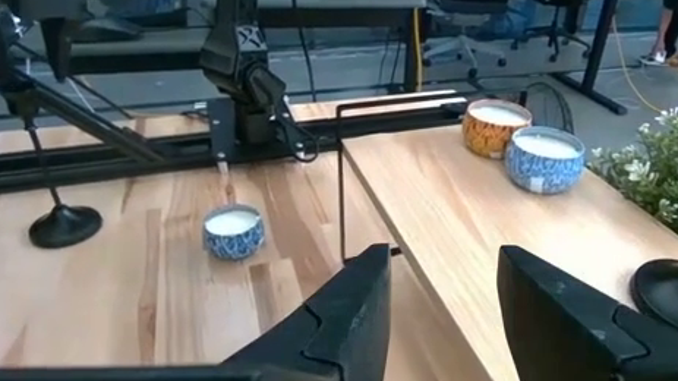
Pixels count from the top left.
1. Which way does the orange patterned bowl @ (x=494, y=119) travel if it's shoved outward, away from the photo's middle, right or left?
right
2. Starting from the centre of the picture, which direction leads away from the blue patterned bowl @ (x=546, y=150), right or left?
left
